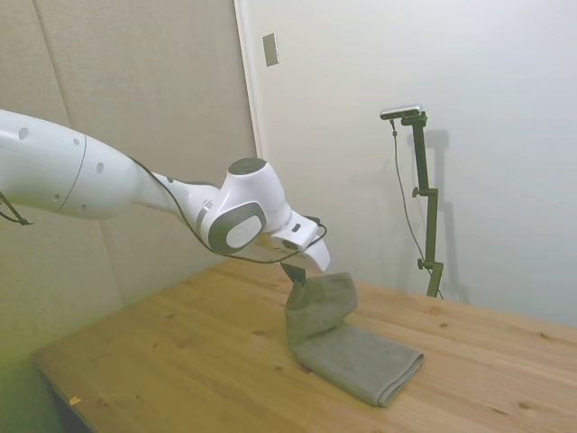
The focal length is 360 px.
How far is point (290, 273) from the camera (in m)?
0.806
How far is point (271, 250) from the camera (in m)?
0.761
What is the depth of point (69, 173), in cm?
42.2
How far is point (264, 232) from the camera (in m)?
0.675
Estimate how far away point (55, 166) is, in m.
0.411
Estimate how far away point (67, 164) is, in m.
0.419
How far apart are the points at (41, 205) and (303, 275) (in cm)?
52.9
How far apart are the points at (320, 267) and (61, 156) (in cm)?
46.6
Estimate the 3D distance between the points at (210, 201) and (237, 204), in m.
0.055
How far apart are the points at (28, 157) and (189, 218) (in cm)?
28.3
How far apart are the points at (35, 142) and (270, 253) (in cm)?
47.5
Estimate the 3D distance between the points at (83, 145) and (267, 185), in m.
0.284
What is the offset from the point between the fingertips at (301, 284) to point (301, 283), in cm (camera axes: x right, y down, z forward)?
-0.1, -0.6, -2.1
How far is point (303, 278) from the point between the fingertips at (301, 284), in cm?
2.9
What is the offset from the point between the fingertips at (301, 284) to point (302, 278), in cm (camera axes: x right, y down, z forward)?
0.1, -1.9, -2.6
